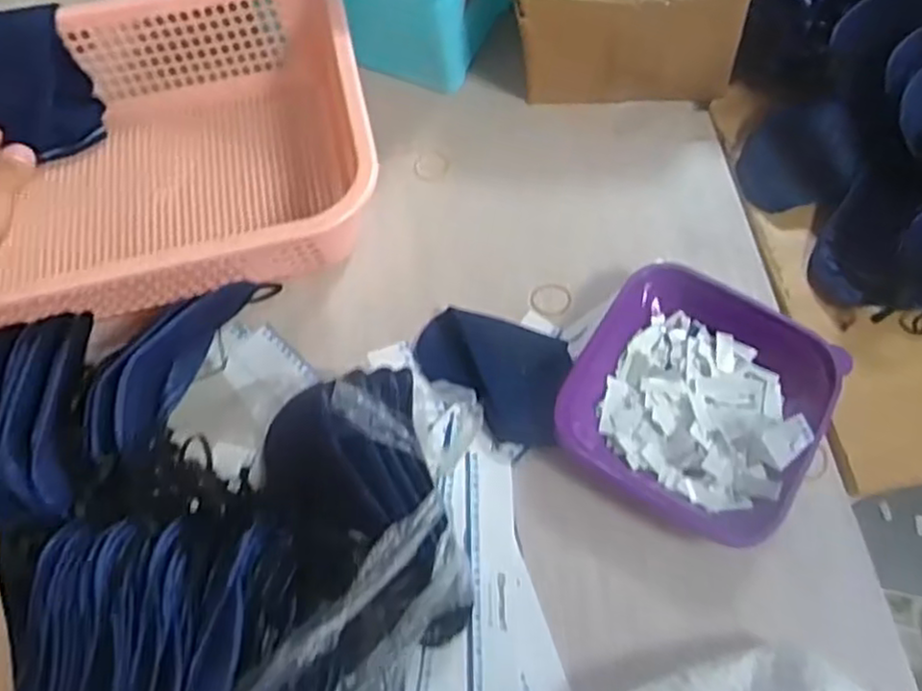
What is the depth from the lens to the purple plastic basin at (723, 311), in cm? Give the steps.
Opposite edges: (578, 355), (809, 470)
Physical span across the view ≈ 20.1 cm
Span in pixels = √((809 - 578)² + (470 - 355)²) = 258 px
Focal length ≈ 720 px
Distance from the camera = focal length · physical span / span in pixels = 720 · 20.1 / 258 = 56.1 cm
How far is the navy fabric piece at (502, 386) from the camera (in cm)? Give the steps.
Opposite edges: (412, 347), (562, 384)
Physical span across the view ≈ 12.3 cm
Span in pixels = √((562 - 412)² + (384 - 347)²) = 154 px
Distance from the camera = focal length · physical span / span in pixels = 720 · 12.3 / 154 = 57.5 cm
